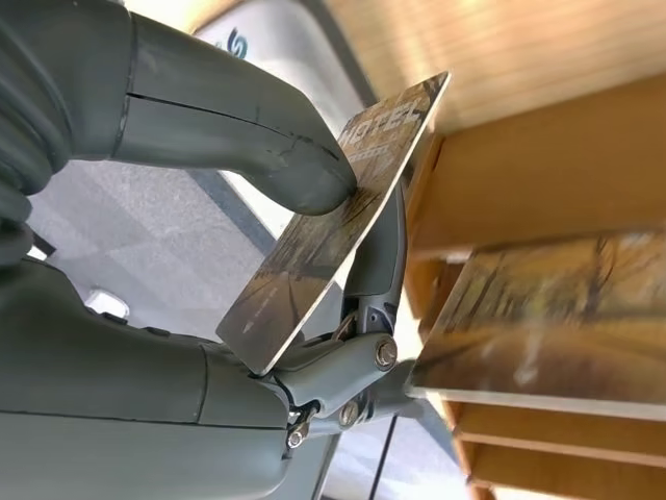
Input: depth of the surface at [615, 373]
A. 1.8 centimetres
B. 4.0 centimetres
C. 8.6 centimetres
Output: C. 8.6 centimetres
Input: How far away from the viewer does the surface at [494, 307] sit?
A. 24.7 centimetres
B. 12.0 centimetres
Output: B. 12.0 centimetres
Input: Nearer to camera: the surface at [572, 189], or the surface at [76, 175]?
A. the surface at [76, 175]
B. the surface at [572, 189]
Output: B. the surface at [572, 189]
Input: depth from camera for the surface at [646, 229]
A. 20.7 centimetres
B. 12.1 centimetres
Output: B. 12.1 centimetres
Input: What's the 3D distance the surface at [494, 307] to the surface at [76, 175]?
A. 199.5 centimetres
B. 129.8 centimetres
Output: A. 199.5 centimetres
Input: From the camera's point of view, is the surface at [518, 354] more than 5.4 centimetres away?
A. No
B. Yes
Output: B. Yes
